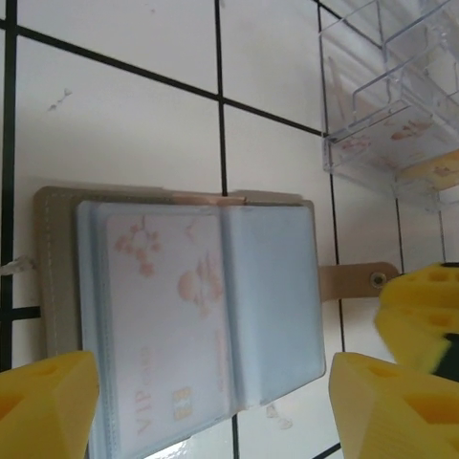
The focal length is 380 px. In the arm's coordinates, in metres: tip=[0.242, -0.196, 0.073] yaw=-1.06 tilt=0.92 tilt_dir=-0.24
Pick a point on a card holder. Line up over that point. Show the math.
Card holder: pixel (191, 277)
Going straight down, the gripper lands at: (109, 345)
Error right in the picture ≈ 0.035 m
Error up in the picture ≈ 0.026 m
Picture right, in the arm's axes = (cos(yaw), sin(yaw)) = (cos(-1.06), sin(-1.06)) = (0.489, -0.872)
Picture up, in the arm's axes = (-sin(yaw), cos(yaw)) = (0.872, 0.489)
Move = error right × picture right + error up × picture up = 0.035 × (0.489, -0.872) + 0.026 × (0.872, 0.489) = (0.040, -0.018) m
New position = tip + move = (0.242, -0.196) + (0.040, -0.018) = (0.282, -0.214) m
Distance to move = √(0.040² + (-0.018)²) = 0.044 m
Already lined up (within 0.02 m)? 0.044 ≥ 0.02, so no
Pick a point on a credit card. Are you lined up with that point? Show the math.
Credit card: pixel (161, 316)
Going straight down, the gripper lands at: (109, 345)
Error right in the picture ≈ 0.021 m
Error up in the picture ≈ 0.010 m
Picture right, in the arm's axes = (cos(yaw), sin(yaw)) = (cos(-1.06), sin(-1.06)) = (0.489, -0.872)
Picture up, in the arm's axes = (-sin(yaw), cos(yaw)) = (0.872, 0.489)
Move = error right × picture right + error up × picture up = 0.021 × (0.489, -0.872) + 0.010 × (0.872, 0.489) = (0.019, -0.013) m
New position = tip + move = (0.242, -0.196) + (0.019, -0.013) = (0.261, -0.209) m
Distance to move = √(0.019² + (-0.013)²) = 0.023 m
Lined up (within 0.02 m)? 0.023 ≥ 0.02, so no
